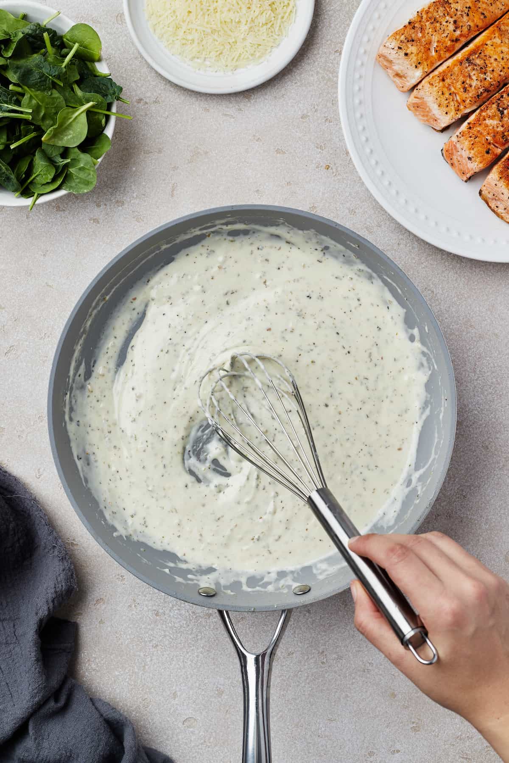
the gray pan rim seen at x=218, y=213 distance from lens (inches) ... 26.4
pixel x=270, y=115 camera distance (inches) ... 28.6
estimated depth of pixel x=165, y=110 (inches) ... 28.6
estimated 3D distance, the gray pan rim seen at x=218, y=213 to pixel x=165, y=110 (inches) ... 4.5
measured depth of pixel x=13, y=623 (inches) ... 28.2
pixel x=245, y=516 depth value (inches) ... 27.7
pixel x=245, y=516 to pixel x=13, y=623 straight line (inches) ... 7.8
